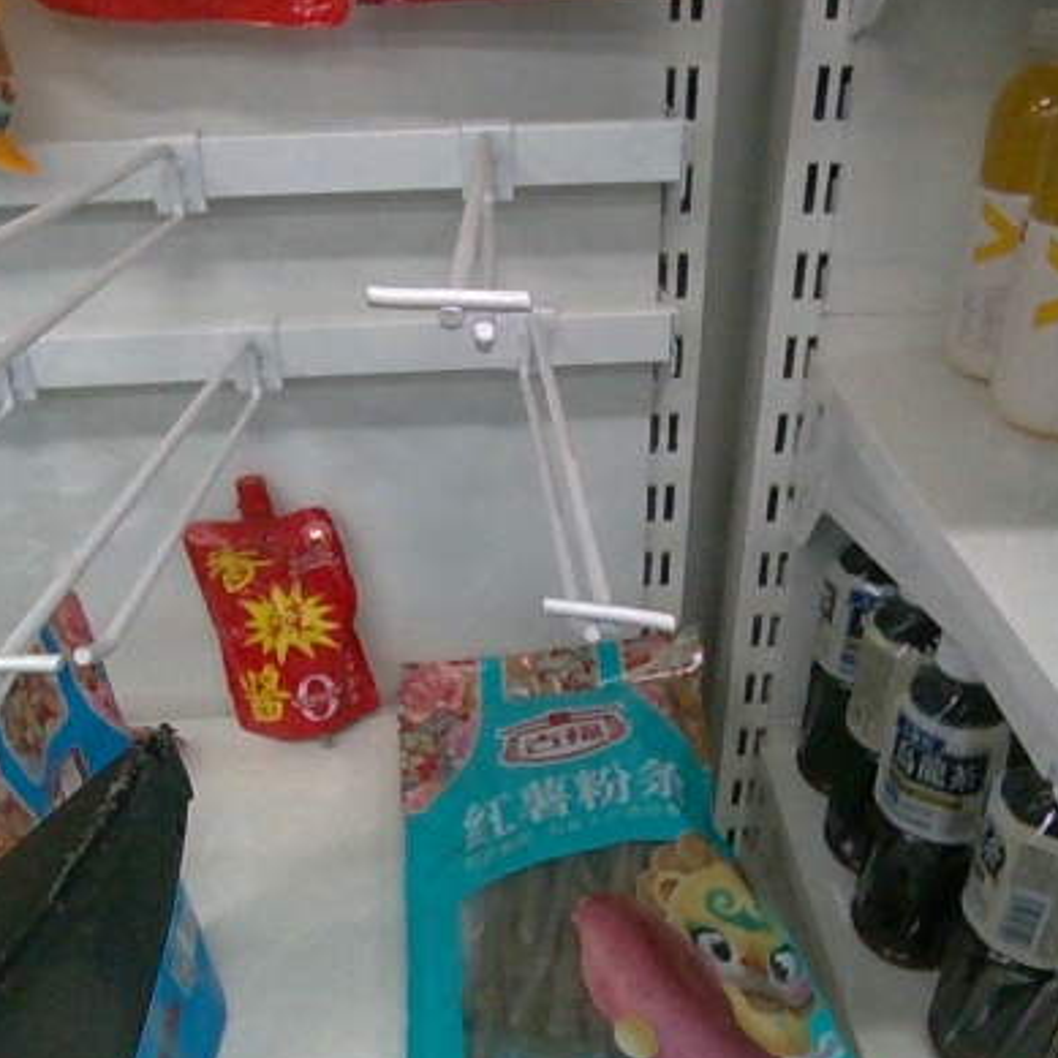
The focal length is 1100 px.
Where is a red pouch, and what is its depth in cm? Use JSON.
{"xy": [273, 575], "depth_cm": 66.5}
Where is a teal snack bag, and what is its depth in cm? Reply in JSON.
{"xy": [610, 1004], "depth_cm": 47.8}
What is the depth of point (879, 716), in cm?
60.1
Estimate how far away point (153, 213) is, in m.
0.550
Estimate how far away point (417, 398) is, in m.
0.629
